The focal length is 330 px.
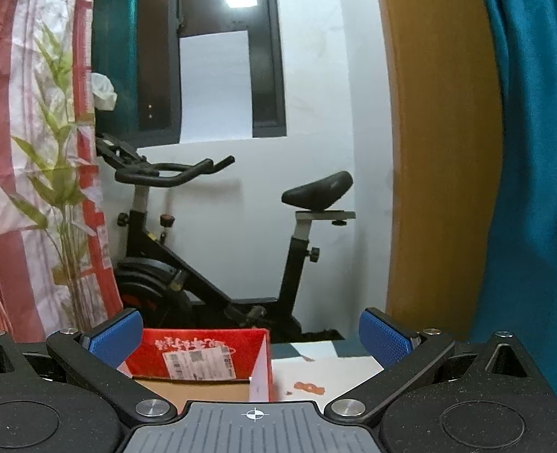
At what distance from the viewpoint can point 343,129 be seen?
131.5cm

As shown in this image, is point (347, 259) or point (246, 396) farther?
point (347, 259)

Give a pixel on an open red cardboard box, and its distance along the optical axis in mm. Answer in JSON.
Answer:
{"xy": [200, 353], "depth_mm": 576}

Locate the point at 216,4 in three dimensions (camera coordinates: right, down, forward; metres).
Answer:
(-0.280, -1.087, 1.342)

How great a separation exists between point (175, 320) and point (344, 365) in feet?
2.440

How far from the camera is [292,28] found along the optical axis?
1223 mm

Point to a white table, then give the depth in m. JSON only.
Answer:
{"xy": [334, 371], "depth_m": 0.638}

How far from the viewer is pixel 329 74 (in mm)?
1263

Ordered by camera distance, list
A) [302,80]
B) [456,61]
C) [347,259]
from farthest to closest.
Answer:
[347,259], [302,80], [456,61]

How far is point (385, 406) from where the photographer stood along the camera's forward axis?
6.3 centimetres

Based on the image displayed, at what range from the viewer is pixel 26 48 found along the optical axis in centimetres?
56.7

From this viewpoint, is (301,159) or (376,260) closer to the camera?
(376,260)

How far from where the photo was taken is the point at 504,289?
450mm

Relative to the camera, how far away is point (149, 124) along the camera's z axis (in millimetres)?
1509

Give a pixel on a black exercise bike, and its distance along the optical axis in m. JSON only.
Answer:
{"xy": [201, 287], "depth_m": 1.175}

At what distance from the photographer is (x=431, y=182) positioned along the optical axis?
0.747 metres

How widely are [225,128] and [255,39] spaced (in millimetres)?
455

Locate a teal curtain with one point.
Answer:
(556, 143)

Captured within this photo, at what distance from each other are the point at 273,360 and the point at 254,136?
3.226ft

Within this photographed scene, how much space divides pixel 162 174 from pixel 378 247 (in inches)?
35.13

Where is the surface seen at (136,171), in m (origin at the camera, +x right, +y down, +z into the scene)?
(-0.425, -0.168, 0.931)
